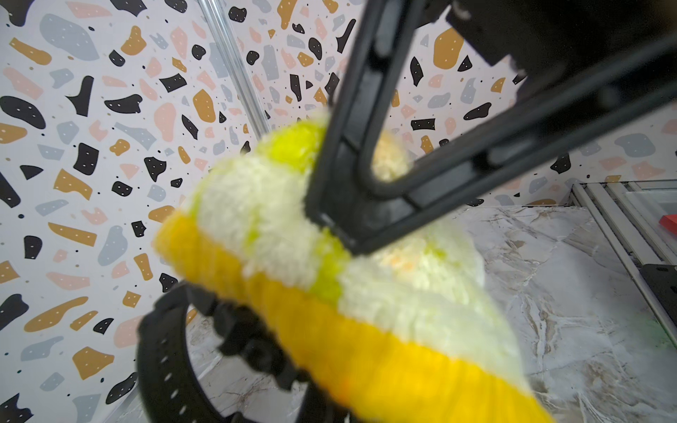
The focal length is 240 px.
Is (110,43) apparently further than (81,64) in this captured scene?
Yes

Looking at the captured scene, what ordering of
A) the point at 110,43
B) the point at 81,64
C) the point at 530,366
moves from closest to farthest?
1. the point at 530,366
2. the point at 81,64
3. the point at 110,43

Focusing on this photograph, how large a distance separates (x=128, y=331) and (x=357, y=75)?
58.6cm

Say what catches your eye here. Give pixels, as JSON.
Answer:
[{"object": "black watch", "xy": [161, 348]}]

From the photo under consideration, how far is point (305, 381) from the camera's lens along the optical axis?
0.199 ft

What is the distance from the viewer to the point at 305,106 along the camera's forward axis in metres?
0.624

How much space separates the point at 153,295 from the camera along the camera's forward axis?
468 mm

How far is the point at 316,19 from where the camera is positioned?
1.678ft

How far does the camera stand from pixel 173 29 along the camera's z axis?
1.606ft

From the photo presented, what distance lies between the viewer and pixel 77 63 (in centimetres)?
36.9

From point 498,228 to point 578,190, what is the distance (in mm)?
194

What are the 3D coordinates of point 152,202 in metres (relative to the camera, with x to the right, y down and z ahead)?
(-0.356, -0.033, 0.465)

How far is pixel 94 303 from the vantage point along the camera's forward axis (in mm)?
391

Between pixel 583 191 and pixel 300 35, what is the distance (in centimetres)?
67.7

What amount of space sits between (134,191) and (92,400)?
1.090 feet

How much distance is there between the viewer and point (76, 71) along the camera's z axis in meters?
0.370

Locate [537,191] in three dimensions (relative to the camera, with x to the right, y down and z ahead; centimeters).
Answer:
(46.1, -5.9, 53.6)

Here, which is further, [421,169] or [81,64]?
[81,64]
